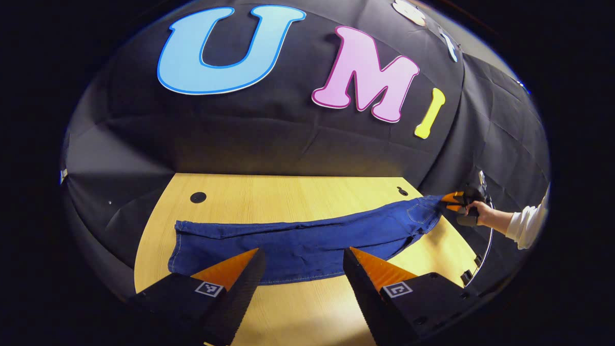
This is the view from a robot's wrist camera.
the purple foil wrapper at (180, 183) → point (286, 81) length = Can't see any purple foil wrapper.
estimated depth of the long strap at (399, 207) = Not in the image.
sensor-to-wooden table at (295, 192) distance = 52.5cm.
point (372, 83) z-depth = 35.8cm.
point (241, 219) depth (from camera) = 38.6cm.
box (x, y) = Can't see any box.
